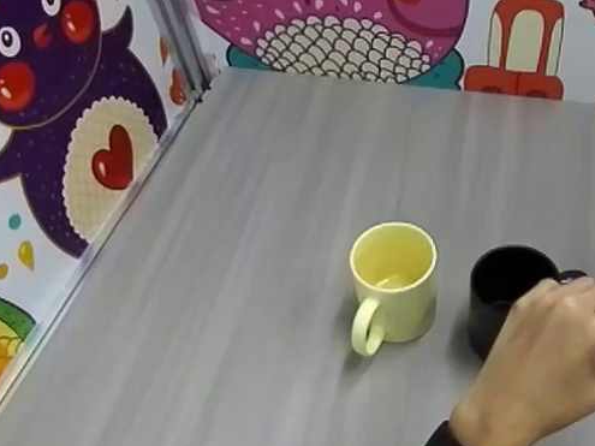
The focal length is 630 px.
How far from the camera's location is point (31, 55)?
2.386 ft

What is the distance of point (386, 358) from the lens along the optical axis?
0.621 meters

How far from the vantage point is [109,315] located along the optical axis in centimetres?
72.5

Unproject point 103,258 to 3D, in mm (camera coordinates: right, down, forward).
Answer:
(-213, 40, 779)

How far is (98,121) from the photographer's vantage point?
2.737 ft

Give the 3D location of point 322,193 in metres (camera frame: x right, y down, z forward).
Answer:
(0.033, -0.036, 0.775)

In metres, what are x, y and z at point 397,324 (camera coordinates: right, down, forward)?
(0.098, 0.099, 0.608)

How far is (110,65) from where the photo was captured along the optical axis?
84.7 centimetres

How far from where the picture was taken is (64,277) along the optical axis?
0.825 meters

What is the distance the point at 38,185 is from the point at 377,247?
1.296 feet

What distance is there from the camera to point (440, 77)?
853 mm

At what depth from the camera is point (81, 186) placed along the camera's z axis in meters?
0.827

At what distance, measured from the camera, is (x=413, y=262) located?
578mm
